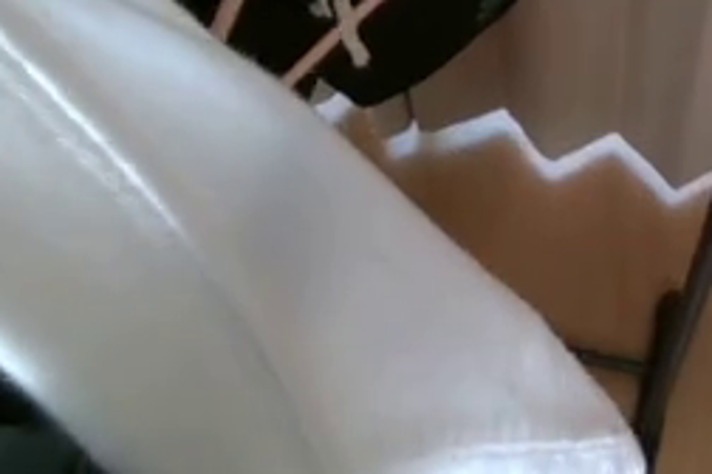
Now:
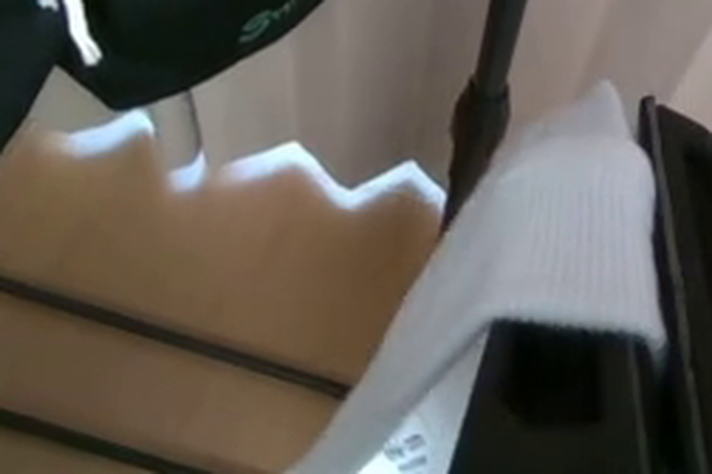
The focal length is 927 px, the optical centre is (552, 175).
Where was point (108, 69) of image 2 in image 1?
[372, 67]
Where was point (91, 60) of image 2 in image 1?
[361, 62]
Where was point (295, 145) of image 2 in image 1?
[502, 116]
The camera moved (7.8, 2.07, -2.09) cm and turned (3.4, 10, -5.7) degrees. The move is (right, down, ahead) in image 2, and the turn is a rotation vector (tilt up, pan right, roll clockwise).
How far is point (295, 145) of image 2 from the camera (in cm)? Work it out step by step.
In image 1: (502, 116)
Lens distortion: small
Corrected for the turn = (502, 116) rotated by (-3.4, -10, 5.7) degrees = (341, 157)
Parallax in x = 341 - 295 = 46 px
Pixels from centre = 341 - 552 = -211 px
Depth = (focal length * move right - pixels from centre * move ahead) / parallax = (927 * 7.8 - (-211) * (-2.09)) / 46 = (7230.6 - 440.99) / 46 = 6789.61 / 46 = 147.6 cm
